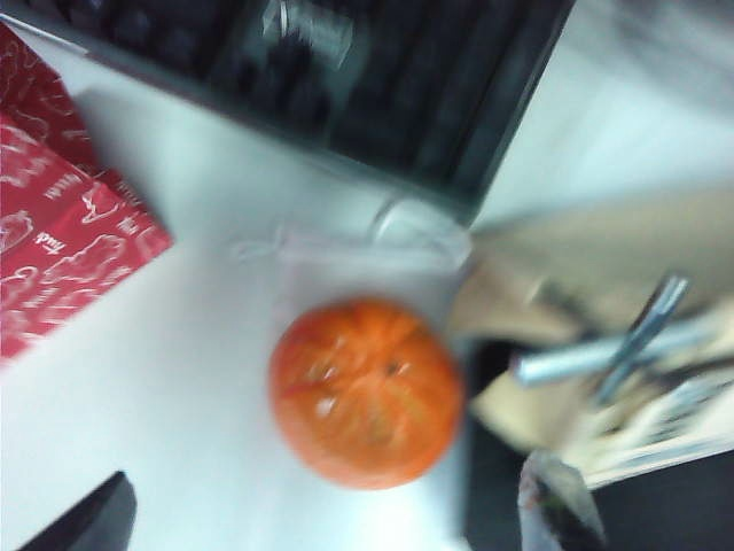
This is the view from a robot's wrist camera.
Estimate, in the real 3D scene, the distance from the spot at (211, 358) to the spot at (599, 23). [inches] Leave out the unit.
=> 11.0
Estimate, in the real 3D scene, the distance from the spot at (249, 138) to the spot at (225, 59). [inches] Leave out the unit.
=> 1.6
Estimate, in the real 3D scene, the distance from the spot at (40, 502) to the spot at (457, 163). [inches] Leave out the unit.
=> 10.0
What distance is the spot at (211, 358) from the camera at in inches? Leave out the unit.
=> 10.2
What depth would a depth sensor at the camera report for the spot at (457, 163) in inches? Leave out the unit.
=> 10.0
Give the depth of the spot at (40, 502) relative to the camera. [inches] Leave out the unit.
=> 9.7
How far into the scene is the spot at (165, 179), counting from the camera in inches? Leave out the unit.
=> 10.8
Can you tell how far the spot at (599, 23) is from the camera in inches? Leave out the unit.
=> 11.6
